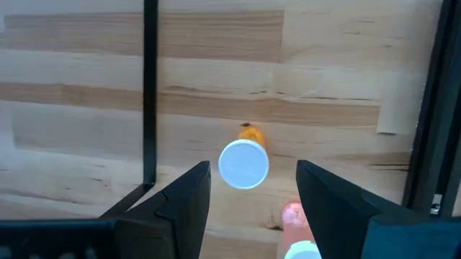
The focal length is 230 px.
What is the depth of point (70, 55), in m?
0.191
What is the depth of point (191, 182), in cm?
8.0
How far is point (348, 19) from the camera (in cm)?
16.0
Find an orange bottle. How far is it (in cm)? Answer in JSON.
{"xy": [244, 162], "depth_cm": 12.1}
